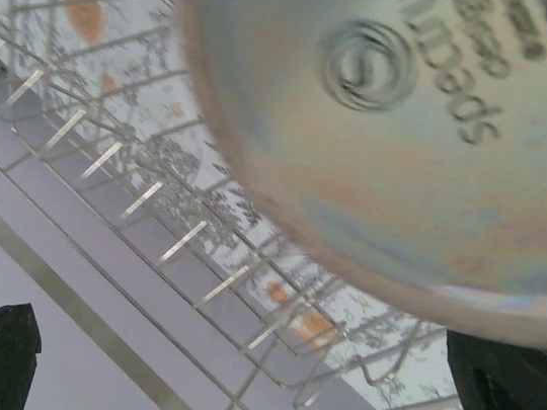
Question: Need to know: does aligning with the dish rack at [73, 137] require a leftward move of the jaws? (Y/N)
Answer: Y

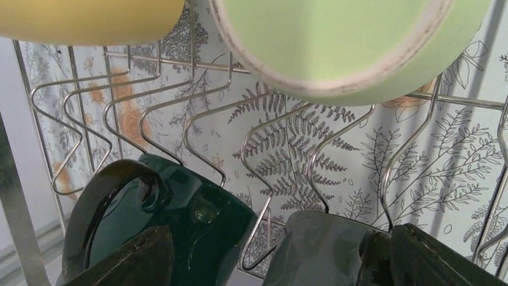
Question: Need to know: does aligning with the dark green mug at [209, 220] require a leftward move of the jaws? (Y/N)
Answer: Y

